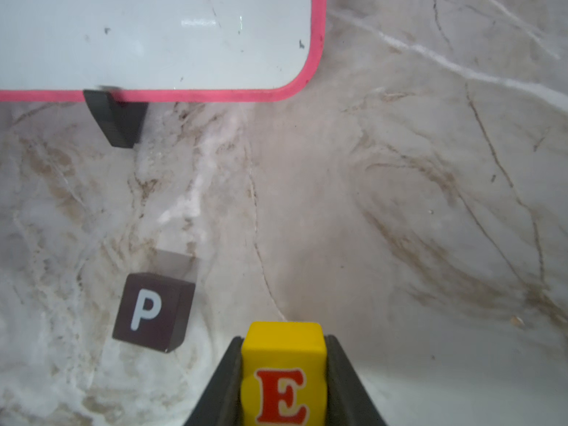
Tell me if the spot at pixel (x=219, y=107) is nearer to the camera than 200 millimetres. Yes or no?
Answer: yes
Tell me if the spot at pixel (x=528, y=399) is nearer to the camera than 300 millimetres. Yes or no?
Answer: yes
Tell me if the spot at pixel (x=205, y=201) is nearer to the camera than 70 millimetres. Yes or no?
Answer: no
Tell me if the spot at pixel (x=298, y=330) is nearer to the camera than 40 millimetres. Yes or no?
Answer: no
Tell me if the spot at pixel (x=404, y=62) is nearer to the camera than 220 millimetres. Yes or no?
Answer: yes
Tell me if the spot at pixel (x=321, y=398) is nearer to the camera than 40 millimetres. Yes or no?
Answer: no
